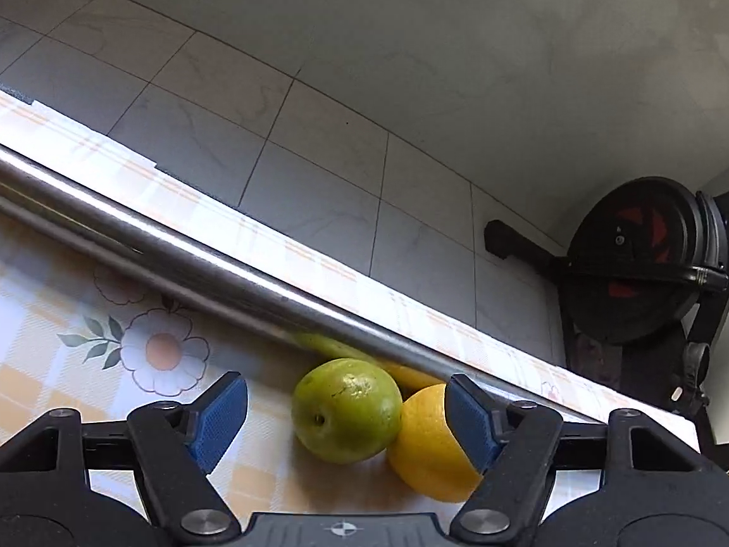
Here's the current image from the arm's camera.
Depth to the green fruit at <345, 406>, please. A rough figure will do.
Roughly 18 cm from the viewpoint.

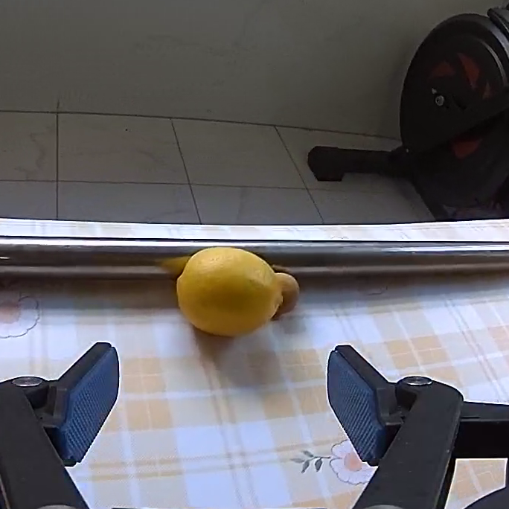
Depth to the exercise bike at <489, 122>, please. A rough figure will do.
Roughly 113 cm from the viewpoint.

